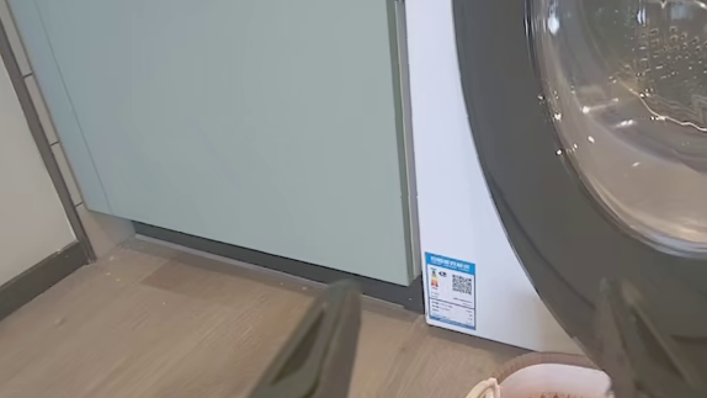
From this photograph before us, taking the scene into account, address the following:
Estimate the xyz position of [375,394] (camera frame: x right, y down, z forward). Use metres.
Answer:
(0.027, 0.244, 0.760)

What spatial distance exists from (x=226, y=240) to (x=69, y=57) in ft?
1.033

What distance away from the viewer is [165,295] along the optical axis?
1.017 metres

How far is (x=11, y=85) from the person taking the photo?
97.8cm

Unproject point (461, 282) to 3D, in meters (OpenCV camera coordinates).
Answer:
(0.132, 0.104, 0.745)

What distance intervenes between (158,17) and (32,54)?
27.1 cm

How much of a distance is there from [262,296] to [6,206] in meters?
0.387

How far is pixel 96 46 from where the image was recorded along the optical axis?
0.874 meters

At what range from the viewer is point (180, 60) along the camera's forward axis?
803 millimetres

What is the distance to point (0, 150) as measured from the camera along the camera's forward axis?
3.236 feet

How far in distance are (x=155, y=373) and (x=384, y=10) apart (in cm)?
56.7

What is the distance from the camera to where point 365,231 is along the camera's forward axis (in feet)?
2.589

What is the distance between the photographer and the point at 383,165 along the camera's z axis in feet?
2.341

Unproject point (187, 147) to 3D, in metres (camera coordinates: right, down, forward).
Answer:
(-0.213, -0.067, 0.882)

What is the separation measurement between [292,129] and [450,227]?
0.221 m

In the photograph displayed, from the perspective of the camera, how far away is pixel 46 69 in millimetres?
957

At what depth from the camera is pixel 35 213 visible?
104.9cm
